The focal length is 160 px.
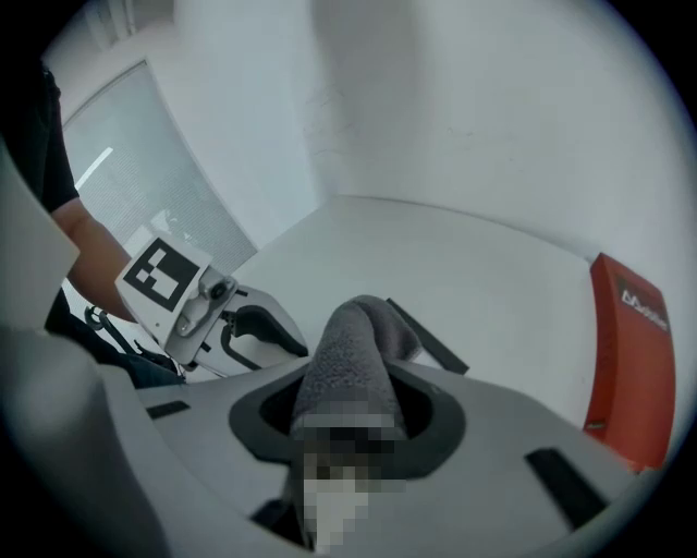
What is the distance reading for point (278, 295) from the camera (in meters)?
0.283

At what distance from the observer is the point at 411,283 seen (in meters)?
0.213

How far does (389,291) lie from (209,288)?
210 millimetres

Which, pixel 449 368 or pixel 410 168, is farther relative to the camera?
pixel 410 168

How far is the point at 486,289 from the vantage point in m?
0.170

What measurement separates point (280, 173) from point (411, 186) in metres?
0.537

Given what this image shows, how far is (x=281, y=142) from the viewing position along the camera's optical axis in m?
0.457

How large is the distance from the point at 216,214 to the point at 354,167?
1.270 meters

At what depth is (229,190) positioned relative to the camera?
899mm

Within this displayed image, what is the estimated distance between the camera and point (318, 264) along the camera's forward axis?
30.6cm

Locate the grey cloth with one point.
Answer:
[352, 344]

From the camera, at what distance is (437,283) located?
200 millimetres

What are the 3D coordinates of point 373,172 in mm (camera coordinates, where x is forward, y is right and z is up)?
(369, 57, 256)

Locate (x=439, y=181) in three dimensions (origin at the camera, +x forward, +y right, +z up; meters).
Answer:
(0.269, 0.172, 0.181)

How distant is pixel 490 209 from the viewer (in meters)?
0.228

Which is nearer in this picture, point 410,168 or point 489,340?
point 489,340

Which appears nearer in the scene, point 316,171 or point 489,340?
point 489,340

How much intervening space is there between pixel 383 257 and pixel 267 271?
0.258 meters
